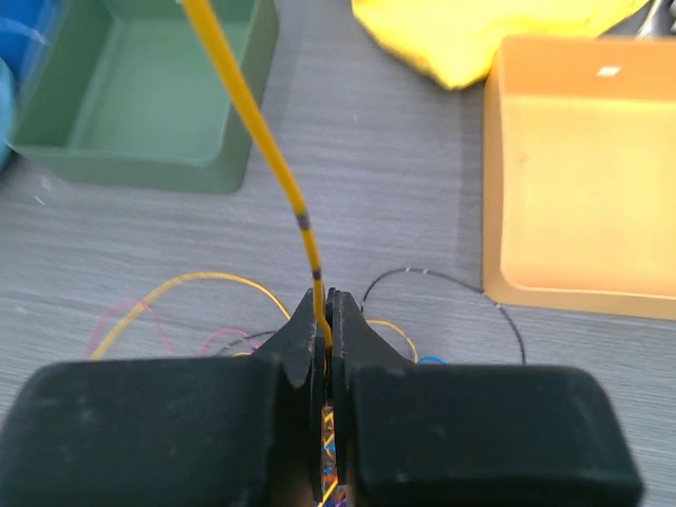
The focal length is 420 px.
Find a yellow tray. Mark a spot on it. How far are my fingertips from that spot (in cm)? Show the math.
Where the fingertips would meet: pixel (331, 303), depth ≈ 14.9 cm
Yellow tray: pixel (581, 111), depth ≈ 35.9 cm
Ahead = object depth - fingertip depth = 35.9 - 14.9 = 21.0 cm
Right of the fingertips ≈ 21.5 cm
Down from the fingertips ≈ -14.2 cm
Total distance = √(ahead² + right² + down²) = √(21.0² + 21.5² + (-14.2)²) = 33.2 cm
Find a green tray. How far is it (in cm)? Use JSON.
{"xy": [125, 105], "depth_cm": 40.2}
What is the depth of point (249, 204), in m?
0.36
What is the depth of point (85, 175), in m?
0.36
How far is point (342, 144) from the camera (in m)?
0.37
